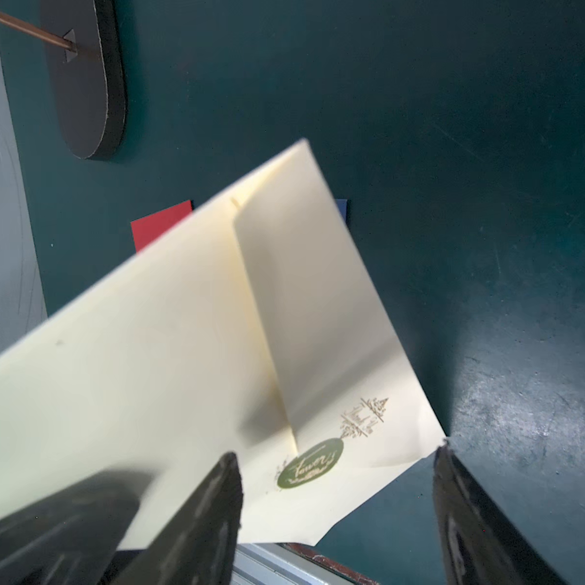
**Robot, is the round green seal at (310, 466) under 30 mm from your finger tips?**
no

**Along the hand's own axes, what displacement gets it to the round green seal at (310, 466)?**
left: 9 mm, then down: 38 mm, then forward: 30 mm

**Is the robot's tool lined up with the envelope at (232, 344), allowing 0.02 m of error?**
no

